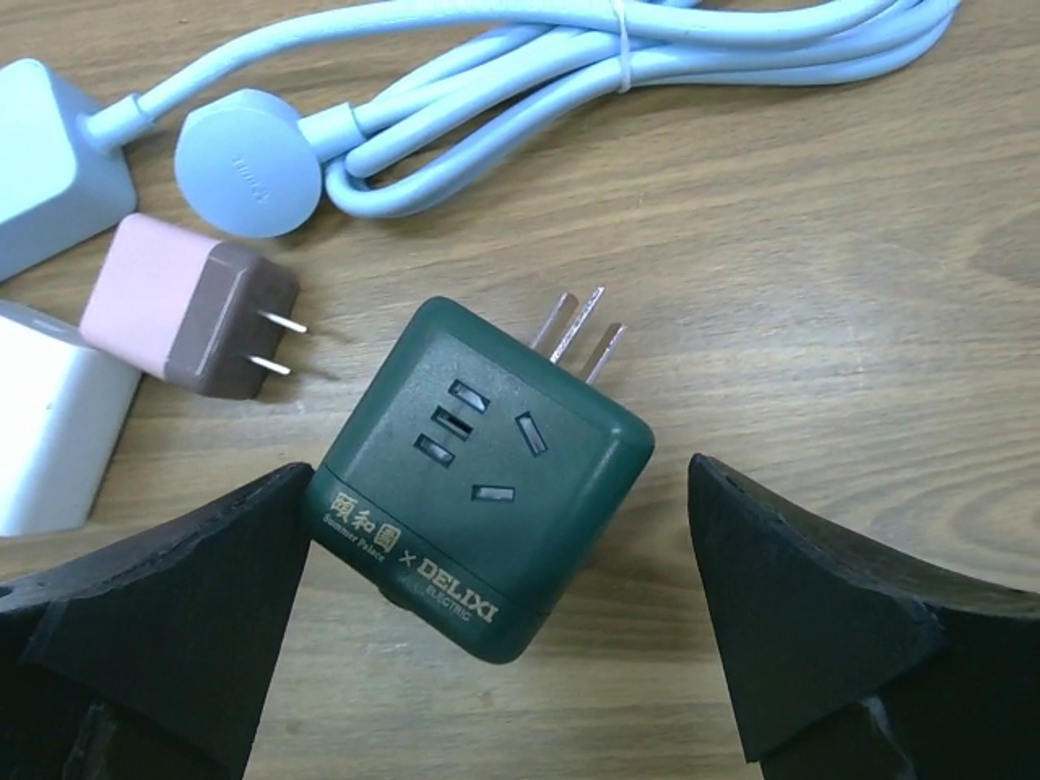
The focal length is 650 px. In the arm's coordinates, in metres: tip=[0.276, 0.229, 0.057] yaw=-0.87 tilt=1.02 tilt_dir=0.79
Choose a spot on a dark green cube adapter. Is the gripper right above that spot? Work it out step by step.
Dark green cube adapter: pixel (481, 472)
Where the gripper would land: (500, 477)
Error right in the image ≈ 0.002 m
Error up in the image ≈ 0.001 m
Image right, in the arm's axes = (cos(yaw), sin(yaw)) = (cos(-0.87), sin(-0.87)) = (0.645, -0.764)
Image up, in the arm's axes = (-sin(yaw), cos(yaw)) = (0.764, 0.645)
Move = error right × image right + error up × image up = 0.002 × (0.645, -0.764) + 0.001 × (0.764, 0.645) = (0.002, -0.001) m
Target = tip + move = (0.276, 0.229) + (0.002, -0.001) = (0.278, 0.228) m
Distance to move = √(0.002² + (-0.001)²) = 0.002 m
Lined up (within 0.02 m)? 0.002 < 0.02, so yes
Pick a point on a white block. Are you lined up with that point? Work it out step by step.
White block: pixel (47, 421)
Where the gripper would land: (500, 477)
Error right in the image ≈ -0.123 m
Error up in the image ≈ 0.016 m
Image right, in the arm's axes = (cos(yaw), sin(yaw)) = (cos(-0.87), sin(-0.87)) = (0.645, -0.764)
Image up, in the arm's axes = (-sin(yaw), cos(yaw)) = (0.764, 0.645)
Move = error right × image right + error up × image up = -0.123 × (0.645, -0.764) + 0.016 × (0.764, 0.645) = (-0.067, 0.104) m
Target = tip + move = (0.276, 0.229) + (-0.067, 0.104) = (0.209, 0.333) m
Distance to move = √((-0.067)² + 0.104²) = 0.124 m
Lined up (within 0.02 m)? 0.124 ≥ 0.02, so no
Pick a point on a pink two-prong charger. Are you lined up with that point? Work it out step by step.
Pink two-prong charger: pixel (181, 309)
Where the gripper would land: (500, 477)
Error right in the image ≈ -0.085 m
Error up in the image ≈ 0.045 m
Image right, in the arm's axes = (cos(yaw), sin(yaw)) = (cos(-0.87), sin(-0.87)) = (0.645, -0.764)
Image up, in the arm's axes = (-sin(yaw), cos(yaw)) = (0.764, 0.645)
Move = error right × image right + error up × image up = -0.085 × (0.645, -0.764) + 0.045 × (0.764, 0.645) = (-0.020, 0.094) m
Target = tip + move = (0.276, 0.229) + (-0.020, 0.094) = (0.256, 0.323) m
Distance to move = √((-0.020)² + 0.094²) = 0.096 m
Lined up (within 0.02 m)? 0.096 ≥ 0.02, so no
